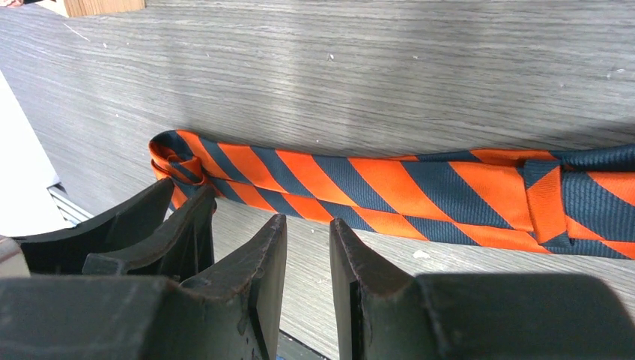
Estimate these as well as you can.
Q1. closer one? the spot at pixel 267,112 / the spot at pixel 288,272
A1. Pretty sure it's the spot at pixel 267,112.

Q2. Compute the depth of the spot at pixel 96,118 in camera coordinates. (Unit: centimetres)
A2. Looks like 35.7 cm.

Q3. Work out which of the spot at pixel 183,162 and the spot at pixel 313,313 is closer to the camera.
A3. That's the spot at pixel 183,162.

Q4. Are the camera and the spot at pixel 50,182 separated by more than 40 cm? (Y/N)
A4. Y

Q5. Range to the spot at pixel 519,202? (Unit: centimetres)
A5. It's about 14.5 cm away.

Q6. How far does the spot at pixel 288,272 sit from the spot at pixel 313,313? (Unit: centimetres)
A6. Around 5.1 cm, point to point.

